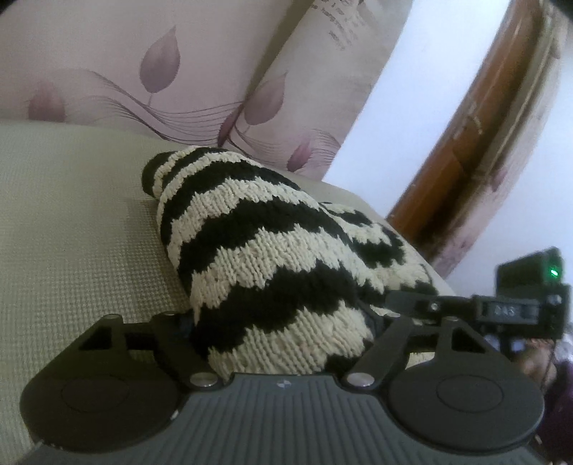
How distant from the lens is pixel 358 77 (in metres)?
0.400

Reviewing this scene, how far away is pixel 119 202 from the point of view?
0.169m

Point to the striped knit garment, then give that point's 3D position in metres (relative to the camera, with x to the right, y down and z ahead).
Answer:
(265, 258), at (-0.006, 0.007, 0.091)

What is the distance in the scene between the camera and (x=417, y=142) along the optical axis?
25.97 inches

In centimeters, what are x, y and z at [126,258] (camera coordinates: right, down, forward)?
(-8.9, 1.2, 13.4)

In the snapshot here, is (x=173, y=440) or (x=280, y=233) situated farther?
(x=280, y=233)

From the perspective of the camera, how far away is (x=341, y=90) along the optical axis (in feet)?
1.306

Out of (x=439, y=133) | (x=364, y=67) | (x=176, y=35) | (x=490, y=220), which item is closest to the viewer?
(x=176, y=35)

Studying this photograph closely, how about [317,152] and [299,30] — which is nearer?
[299,30]

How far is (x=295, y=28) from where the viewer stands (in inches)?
10.60

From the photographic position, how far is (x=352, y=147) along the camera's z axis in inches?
21.56

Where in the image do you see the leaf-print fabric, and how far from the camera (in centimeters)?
(161, 72), 26.2 centimeters

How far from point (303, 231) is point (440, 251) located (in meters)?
1.214

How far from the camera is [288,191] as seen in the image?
0.382ft

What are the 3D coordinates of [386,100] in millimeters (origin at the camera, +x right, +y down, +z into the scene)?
(228, -302, 496)

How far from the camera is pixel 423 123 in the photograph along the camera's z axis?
24.24 inches

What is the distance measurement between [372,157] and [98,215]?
604 mm

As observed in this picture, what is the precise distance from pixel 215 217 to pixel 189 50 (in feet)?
0.951

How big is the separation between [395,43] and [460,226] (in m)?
0.916

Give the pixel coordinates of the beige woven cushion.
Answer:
[72, 250]
